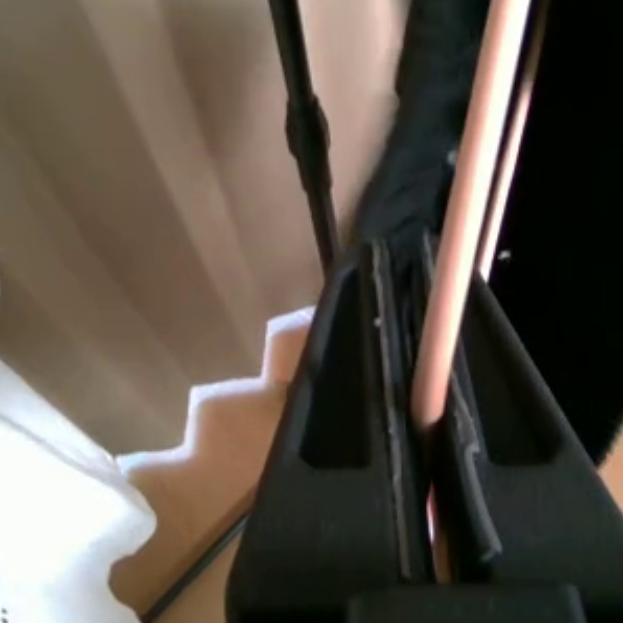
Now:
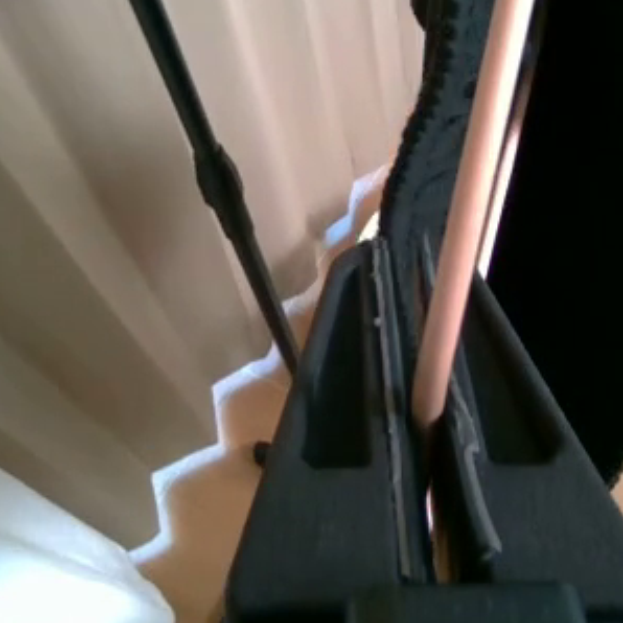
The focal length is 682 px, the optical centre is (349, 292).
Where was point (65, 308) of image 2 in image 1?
[132, 213]
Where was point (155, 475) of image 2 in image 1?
[195, 390]
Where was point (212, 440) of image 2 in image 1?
[255, 371]
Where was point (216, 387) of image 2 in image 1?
[271, 323]
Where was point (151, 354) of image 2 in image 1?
[206, 275]
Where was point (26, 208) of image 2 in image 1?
[113, 108]
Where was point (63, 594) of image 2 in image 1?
[67, 486]
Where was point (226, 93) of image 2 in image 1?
[338, 32]
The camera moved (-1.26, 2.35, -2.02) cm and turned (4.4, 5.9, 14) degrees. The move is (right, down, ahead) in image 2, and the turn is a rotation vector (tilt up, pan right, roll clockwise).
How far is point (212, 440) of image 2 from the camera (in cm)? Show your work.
Match in image 1: (255, 371)
Lens distortion: small
Without the rotation = (255, 371) rotated by (-4.4, -5.9, -14) degrees = (210, 456)
Shift in y = 456 - 440 = 16 px
Pixels from centre = 456 - 292 = 164 px
Depth = (focal length * move down - pixels from centre * move ahead) / shift = (682 * 2.35 - 164 * (-2.02)) / 16 = (1602.7 - (-331.28)) / 16 = 1933.98 / 16 = 120.9 cm
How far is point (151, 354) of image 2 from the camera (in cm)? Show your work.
Match in image 1: (206, 275)
Lens distortion: small
Without the rotation = (206, 275) rotated by (-4.4, -5.9, -14) degrees = (138, 372)
Shift in y = 372 - 354 = 18 px
Pixels from centre = 372 - 292 = 80 px
Depth = (focal length * move down - pixels from centre * move ahead) / shift = (682 * 2.35 - 80 * (-2.02)) / 18 = (1602.7 - (-161.6)) / 18 = 1764.3 / 18 = 98.0 cm
